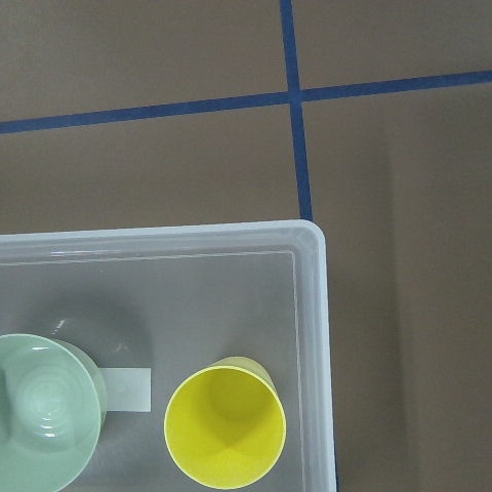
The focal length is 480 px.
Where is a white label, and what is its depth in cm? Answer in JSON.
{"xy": [128, 390], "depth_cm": 38.4}
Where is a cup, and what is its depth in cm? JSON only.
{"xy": [224, 424], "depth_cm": 36.5}
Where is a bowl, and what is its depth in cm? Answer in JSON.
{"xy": [23, 411], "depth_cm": 37.8}
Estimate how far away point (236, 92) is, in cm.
39.1
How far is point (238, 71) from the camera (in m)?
0.39
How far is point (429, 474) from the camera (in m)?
0.38
